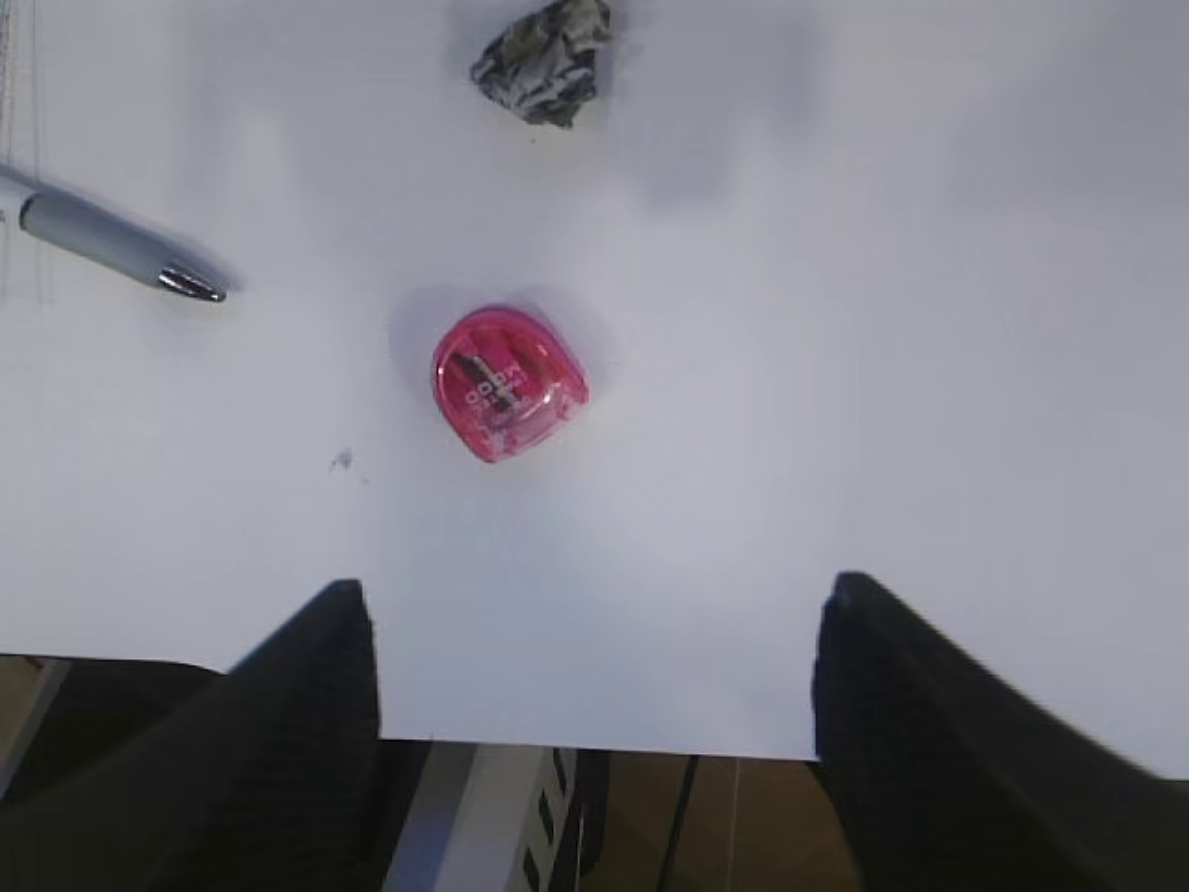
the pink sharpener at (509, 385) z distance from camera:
25cm
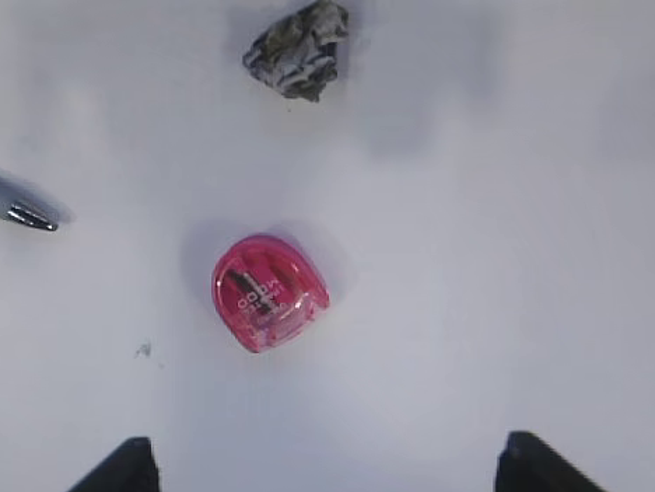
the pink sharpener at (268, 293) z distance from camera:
25cm
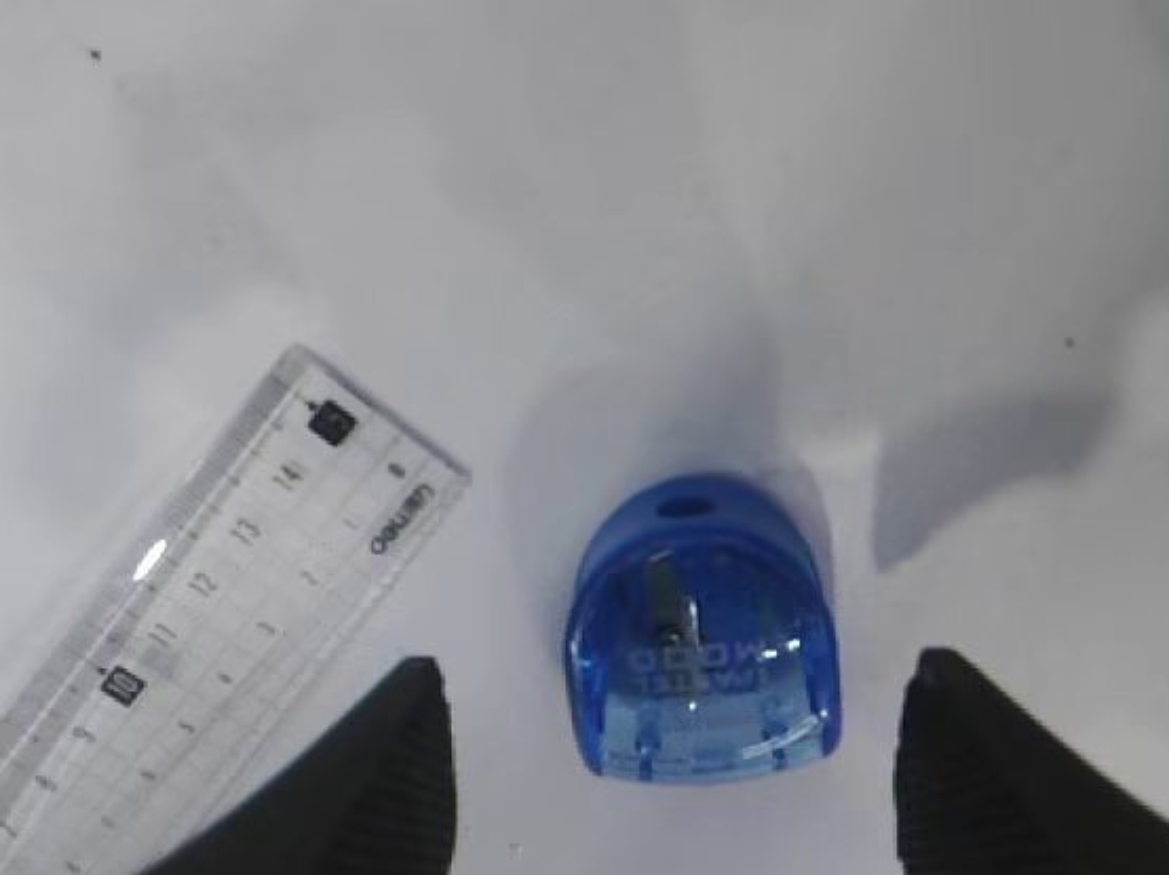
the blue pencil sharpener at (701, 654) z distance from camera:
13cm
